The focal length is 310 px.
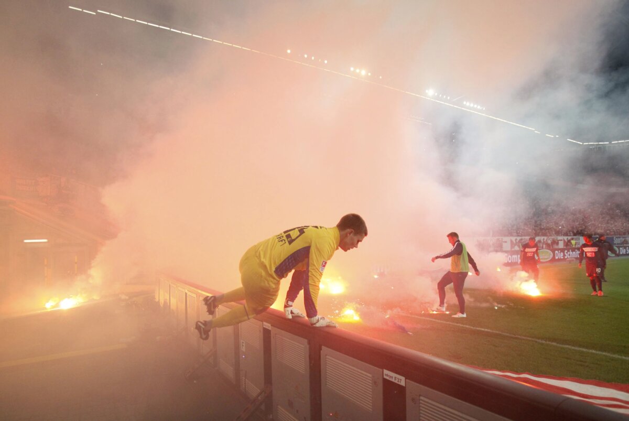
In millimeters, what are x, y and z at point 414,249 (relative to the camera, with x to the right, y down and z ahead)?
(3780, 1461, 11797)

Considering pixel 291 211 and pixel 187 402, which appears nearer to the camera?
pixel 187 402

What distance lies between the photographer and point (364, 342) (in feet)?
5.39

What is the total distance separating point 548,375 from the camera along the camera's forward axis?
10.00ft

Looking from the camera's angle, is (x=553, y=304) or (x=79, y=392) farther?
(x=553, y=304)

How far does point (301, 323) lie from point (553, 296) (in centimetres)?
786

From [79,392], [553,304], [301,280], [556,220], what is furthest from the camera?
[556,220]

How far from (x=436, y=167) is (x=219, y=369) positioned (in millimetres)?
11813

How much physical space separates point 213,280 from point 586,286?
34.1 ft

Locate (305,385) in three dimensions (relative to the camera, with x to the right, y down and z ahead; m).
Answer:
(-0.06, 1.13, 2.03)

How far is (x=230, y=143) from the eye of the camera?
32.5ft

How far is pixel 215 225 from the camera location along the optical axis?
9430 millimetres

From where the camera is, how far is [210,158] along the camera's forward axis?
9.76 metres

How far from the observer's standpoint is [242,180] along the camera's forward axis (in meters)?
9.78

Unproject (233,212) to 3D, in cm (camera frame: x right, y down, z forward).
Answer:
(-246, 5, 952)

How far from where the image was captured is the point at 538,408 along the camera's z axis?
39.6 inches

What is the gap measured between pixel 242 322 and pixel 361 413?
4.91ft

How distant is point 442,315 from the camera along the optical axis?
5.52 meters

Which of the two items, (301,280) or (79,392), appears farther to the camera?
(79,392)

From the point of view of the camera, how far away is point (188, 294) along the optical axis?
4.41 m

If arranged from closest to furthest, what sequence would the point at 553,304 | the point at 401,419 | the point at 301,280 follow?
the point at 401,419, the point at 301,280, the point at 553,304

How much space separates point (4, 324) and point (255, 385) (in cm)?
602

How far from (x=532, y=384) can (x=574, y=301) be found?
5399 millimetres
